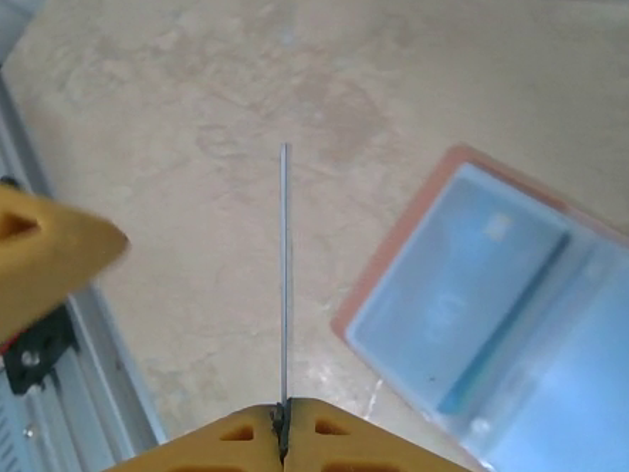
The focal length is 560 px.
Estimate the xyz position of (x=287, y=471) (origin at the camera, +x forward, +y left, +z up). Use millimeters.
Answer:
(69, 3, -29)

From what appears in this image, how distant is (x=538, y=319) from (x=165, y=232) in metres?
0.23

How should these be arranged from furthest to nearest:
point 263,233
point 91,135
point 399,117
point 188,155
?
1. point 91,135
2. point 188,155
3. point 263,233
4. point 399,117

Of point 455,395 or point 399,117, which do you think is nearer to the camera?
point 455,395

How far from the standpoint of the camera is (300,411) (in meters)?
0.09

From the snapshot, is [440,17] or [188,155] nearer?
[440,17]

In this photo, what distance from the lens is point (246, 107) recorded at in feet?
1.14

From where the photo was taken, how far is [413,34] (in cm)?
29.0

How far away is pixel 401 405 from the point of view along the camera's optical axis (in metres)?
0.25

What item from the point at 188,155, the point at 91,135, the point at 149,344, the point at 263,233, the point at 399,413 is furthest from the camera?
the point at 91,135

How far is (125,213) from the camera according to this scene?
0.39 m

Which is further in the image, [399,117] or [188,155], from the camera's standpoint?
[188,155]

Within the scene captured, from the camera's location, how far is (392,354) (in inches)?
9.62

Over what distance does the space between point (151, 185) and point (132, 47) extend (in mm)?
132

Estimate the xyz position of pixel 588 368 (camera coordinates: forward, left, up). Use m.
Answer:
(0.203, -0.097, -0.047)

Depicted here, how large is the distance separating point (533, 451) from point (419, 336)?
0.06m

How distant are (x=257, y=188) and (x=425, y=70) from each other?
0.371 feet

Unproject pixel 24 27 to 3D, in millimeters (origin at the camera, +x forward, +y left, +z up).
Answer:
(621, 335, 240)

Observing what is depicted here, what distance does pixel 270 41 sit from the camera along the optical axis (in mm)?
349

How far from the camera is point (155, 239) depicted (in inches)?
14.38

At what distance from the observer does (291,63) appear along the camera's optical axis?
1.095 ft

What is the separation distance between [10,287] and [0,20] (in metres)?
0.65
